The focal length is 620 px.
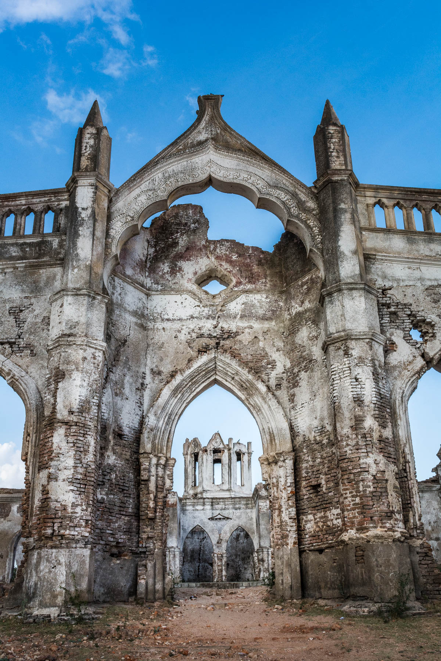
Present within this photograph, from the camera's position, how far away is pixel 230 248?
1475cm

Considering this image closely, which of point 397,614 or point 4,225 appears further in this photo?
point 4,225

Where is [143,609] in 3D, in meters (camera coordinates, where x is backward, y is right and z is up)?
(-10.33, -1.28, -4.65)

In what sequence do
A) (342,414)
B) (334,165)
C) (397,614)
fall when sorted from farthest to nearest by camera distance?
1. (334,165)
2. (342,414)
3. (397,614)

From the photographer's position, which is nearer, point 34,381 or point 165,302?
point 34,381

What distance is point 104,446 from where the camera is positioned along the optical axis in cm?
1153

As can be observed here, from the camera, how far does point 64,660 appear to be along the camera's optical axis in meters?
6.62

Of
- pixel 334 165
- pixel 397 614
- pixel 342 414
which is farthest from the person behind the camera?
pixel 334 165

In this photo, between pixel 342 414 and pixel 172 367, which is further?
pixel 172 367

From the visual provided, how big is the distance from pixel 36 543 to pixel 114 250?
5.58 metres

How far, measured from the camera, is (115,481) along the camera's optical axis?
11.5m

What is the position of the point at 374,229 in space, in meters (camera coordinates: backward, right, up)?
(-12.48, 3.10, 2.04)

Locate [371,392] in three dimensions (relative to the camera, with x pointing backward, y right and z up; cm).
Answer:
(-1043, 254, -104)

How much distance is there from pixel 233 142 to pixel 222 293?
133 inches

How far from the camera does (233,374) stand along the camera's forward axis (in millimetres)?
13203

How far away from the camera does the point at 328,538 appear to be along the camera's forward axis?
10891 mm

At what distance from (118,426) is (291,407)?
3.50 meters

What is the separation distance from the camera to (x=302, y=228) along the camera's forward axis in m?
12.6

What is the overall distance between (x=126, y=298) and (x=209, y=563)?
2034 cm

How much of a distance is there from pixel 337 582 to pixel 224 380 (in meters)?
4.71

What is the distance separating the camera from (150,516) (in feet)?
38.0

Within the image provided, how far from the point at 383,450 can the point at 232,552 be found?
2213cm

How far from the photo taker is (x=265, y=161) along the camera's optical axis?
13508 mm
